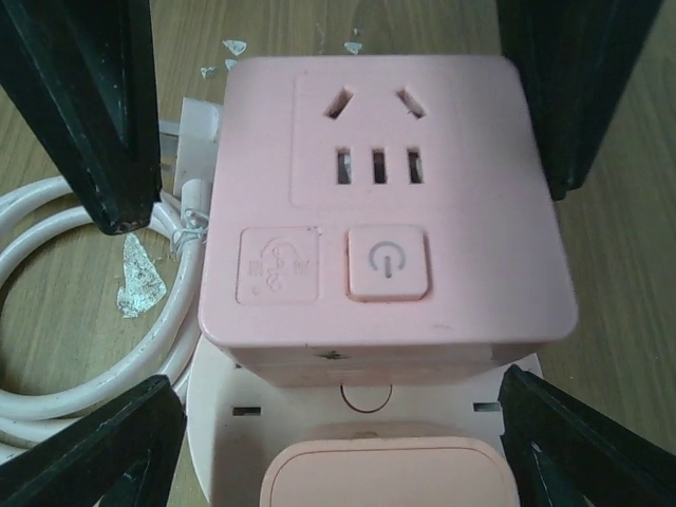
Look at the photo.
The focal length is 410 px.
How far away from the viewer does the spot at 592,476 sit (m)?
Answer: The depth is 0.061 metres.
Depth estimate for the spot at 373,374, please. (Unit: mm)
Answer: That's 91 millimetres.
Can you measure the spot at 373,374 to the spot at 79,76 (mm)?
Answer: Roughly 78 millimetres in a straight line.
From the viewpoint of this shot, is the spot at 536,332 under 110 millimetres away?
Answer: Yep
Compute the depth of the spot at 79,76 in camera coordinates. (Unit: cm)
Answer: The camera is 6.4 centimetres from the spot at 79,76.
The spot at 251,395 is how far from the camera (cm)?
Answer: The camera is 11.4 centimetres from the spot at 251,395.
